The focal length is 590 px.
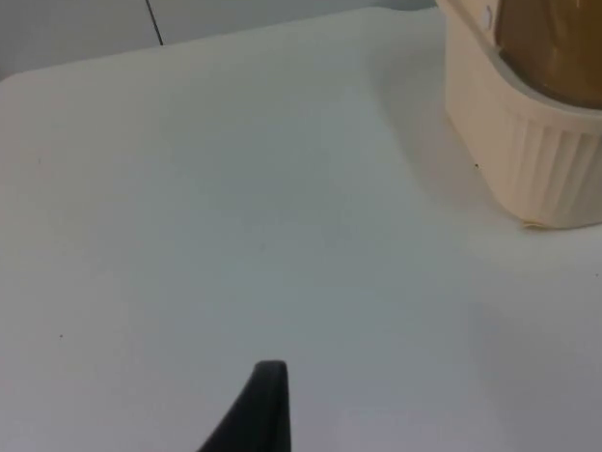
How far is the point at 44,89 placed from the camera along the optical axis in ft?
2.358

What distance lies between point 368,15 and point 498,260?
402 mm

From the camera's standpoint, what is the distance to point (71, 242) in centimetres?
54.5

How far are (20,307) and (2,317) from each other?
16mm

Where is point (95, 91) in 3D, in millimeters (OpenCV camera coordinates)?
(-243, -159, 706)

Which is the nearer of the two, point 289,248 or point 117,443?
point 117,443

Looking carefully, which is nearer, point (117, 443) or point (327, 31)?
point (117, 443)

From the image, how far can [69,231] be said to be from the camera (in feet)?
1.823

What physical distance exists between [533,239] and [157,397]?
12.73 inches

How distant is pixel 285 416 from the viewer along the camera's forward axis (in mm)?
139

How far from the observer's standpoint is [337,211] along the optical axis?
0.536 metres

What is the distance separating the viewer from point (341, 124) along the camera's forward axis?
618 mm

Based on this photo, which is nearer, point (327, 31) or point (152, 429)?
point (152, 429)

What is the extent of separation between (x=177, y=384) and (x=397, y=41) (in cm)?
47.7

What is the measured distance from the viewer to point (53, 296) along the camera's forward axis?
50.6cm

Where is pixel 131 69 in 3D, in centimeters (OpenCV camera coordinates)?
(-20.6, -19.1, 72.9)

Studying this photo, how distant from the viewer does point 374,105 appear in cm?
63.1
